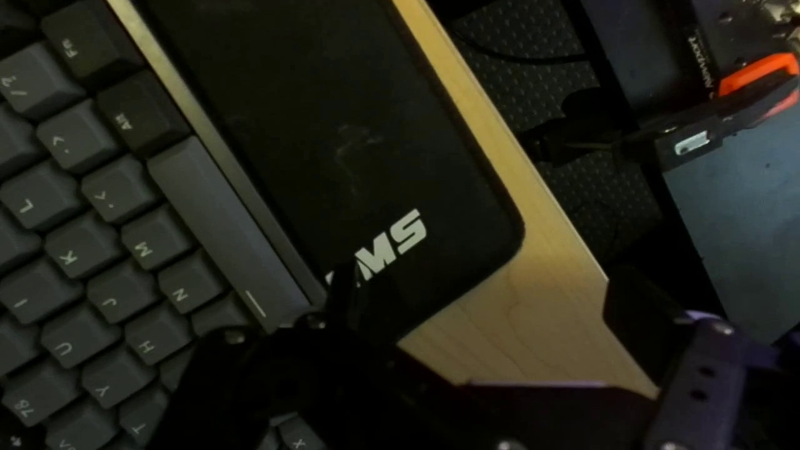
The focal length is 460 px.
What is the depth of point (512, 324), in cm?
22.5
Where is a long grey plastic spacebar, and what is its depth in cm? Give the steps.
Pixel: (187, 175)
Edge pixels: (206, 251), (252, 220)
Size in the image = √((252 - 206)² + (251 - 220)²) = 55 px
Real size ≈ 1.8 cm
Distance from the camera = focal length × real size / size in the image = 460 × 1.8 / 55 = 15.1 cm
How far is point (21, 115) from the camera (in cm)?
13.4
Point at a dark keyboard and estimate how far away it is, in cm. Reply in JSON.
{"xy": [140, 263], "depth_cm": 14.8}
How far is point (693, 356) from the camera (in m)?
0.10
